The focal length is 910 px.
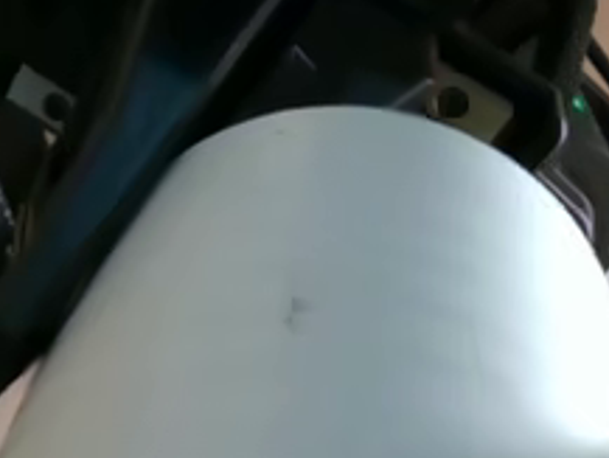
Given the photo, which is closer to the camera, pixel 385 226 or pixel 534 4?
pixel 385 226

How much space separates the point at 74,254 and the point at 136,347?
0.62 inches

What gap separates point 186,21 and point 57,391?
0.168 ft

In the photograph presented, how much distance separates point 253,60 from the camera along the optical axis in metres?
0.122

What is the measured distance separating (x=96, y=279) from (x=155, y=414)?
0.024 m

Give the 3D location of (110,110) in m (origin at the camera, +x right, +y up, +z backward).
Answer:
(-0.023, 0.014, -0.105)

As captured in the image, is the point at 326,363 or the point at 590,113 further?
the point at 590,113

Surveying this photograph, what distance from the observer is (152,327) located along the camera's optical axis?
89 mm

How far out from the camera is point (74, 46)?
0.166m

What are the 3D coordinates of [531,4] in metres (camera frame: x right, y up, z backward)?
(0.057, 0.056, -0.226)

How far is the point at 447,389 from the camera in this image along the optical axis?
0.267 feet

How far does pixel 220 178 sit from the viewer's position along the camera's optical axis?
0.104 metres

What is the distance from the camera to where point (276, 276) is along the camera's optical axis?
0.294 feet

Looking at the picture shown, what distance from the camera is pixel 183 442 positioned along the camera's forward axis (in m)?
0.076

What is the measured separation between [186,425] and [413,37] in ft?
0.260

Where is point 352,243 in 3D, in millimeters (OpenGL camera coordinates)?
(5, -1, -93)

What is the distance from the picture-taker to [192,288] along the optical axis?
91 millimetres

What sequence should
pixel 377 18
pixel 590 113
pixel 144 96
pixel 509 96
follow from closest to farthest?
pixel 144 96
pixel 377 18
pixel 509 96
pixel 590 113

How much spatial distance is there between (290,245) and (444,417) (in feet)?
0.078

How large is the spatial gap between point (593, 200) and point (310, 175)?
171 mm

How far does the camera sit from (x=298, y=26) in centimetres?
12.7

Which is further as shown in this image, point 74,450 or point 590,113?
point 590,113

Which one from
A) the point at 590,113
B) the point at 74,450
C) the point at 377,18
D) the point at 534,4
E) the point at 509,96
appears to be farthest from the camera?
the point at 590,113
